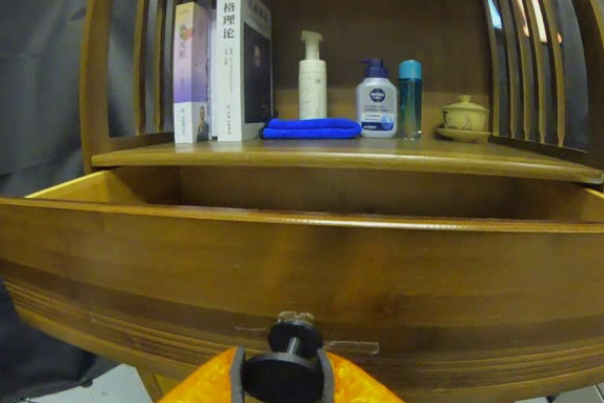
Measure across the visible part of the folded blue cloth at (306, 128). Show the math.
Real size ≈ 13.6 cm
Endpoints: (263, 128), (361, 128)
Size in the image = 361 − 263 = 98 px
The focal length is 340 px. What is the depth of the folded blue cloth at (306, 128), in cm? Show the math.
Distance = focal length × real size / size in the image = 340 × 13.6 / 98 = 47.2 cm
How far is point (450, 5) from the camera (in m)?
0.475
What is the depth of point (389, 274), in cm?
15.2
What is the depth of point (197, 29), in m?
0.410
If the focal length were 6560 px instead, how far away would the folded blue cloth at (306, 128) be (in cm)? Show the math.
Distance = focal length × real size / size in the image = 6560 × 13.6 / 98 = 910.4 cm
